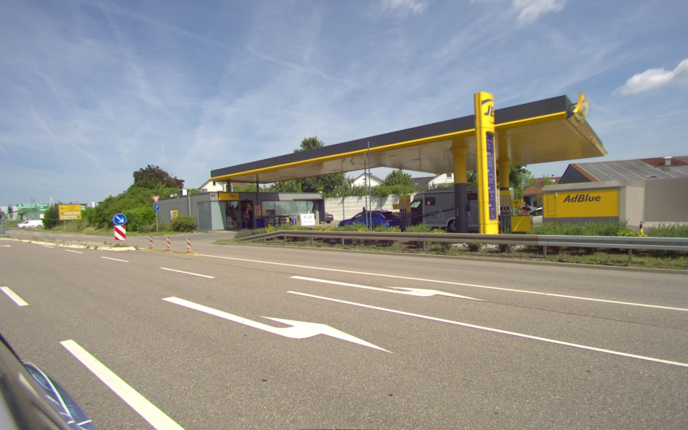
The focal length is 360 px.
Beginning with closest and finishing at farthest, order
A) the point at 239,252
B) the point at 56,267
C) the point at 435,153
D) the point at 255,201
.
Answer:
the point at 56,267, the point at 239,252, the point at 435,153, the point at 255,201

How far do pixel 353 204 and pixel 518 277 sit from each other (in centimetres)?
3756

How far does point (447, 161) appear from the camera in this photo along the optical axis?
26258 millimetres

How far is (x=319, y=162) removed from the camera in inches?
928

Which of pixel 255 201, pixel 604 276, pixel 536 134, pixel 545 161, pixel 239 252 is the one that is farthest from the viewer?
pixel 255 201

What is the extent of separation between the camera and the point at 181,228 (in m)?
32.7

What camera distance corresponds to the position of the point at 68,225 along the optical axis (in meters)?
65.9

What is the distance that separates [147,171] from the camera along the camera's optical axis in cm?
7711

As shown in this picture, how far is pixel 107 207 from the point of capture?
50.0 meters

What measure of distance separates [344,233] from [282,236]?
4241 millimetres

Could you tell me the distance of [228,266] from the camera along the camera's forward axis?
1168cm

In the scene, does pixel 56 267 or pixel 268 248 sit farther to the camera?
pixel 268 248

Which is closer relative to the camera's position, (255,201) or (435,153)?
(435,153)

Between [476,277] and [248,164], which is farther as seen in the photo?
[248,164]

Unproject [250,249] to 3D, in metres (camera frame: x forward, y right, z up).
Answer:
(18.22, -4.51, -1.78)

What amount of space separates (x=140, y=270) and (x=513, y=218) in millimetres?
17569

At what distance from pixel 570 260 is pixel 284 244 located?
1224cm

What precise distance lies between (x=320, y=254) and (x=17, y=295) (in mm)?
9476

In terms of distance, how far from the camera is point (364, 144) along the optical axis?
2122cm

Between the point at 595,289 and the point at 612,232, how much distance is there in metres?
5.54

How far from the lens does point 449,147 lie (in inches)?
797

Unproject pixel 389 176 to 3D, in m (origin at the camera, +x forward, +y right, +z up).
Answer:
(58.65, 8.28, 5.90)

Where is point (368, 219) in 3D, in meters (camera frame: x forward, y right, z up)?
(21.62, 1.84, -0.35)
